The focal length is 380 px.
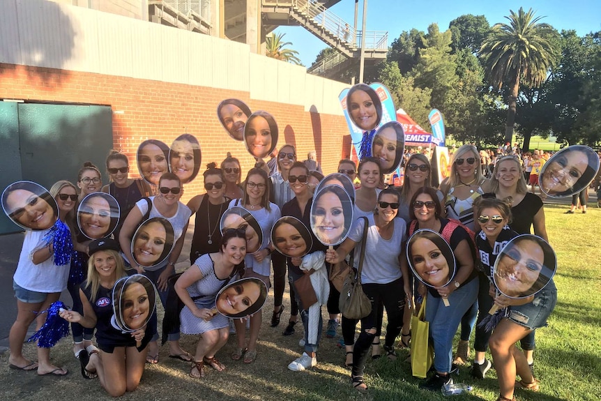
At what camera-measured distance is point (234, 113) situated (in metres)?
5.31

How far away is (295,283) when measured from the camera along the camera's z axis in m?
3.48

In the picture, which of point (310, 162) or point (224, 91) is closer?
point (310, 162)

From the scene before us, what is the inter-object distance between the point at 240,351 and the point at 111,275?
1442mm

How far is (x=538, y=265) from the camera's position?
8.45 ft

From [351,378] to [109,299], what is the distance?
2.13 meters

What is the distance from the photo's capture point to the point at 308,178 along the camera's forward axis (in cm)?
375

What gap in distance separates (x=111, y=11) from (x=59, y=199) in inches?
425

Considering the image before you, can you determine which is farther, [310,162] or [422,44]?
[422,44]

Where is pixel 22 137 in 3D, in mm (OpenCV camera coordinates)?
(-5327, -1203, 7266)

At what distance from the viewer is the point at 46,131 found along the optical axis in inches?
294

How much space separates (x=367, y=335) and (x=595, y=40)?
53.7 meters

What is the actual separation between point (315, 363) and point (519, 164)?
260 cm

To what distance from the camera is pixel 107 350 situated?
118 inches

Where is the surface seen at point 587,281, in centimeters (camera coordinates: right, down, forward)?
(440, 124, 582)

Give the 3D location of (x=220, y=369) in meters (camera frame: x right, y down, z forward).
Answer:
(-0.73, 1.53, 3.44)

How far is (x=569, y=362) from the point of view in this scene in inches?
143

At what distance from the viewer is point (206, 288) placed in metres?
3.31

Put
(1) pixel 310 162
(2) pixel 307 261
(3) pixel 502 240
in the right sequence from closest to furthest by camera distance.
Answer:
(3) pixel 502 240 < (2) pixel 307 261 < (1) pixel 310 162

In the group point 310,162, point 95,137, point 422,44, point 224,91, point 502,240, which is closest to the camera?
point 502,240

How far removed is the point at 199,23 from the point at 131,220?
1562 centimetres

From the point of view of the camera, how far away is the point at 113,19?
25.5 feet

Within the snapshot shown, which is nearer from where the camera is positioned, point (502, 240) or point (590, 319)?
point (502, 240)
